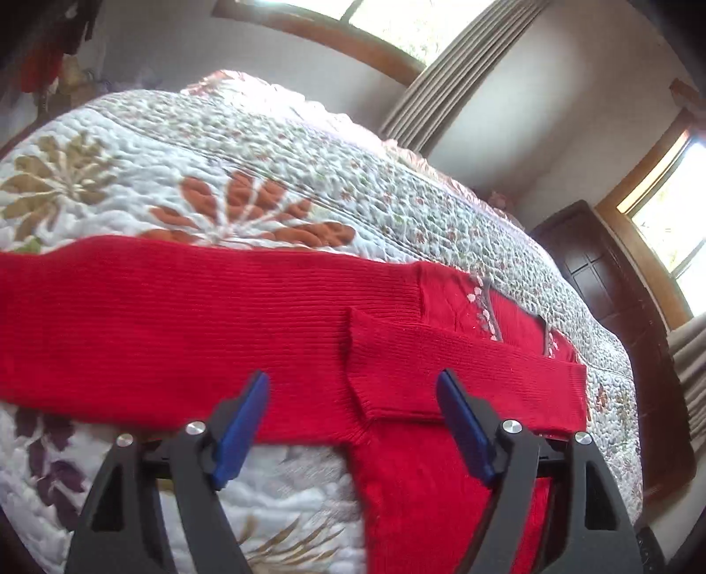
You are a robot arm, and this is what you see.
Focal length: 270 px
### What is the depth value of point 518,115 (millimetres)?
About 1239 millimetres.

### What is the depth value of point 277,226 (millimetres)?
About 213 millimetres.

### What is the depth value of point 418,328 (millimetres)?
About 231 millimetres.

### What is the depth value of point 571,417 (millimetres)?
About 288 millimetres.

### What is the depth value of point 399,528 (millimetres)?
About 132 millimetres.

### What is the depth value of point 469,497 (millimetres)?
About 165 millimetres.

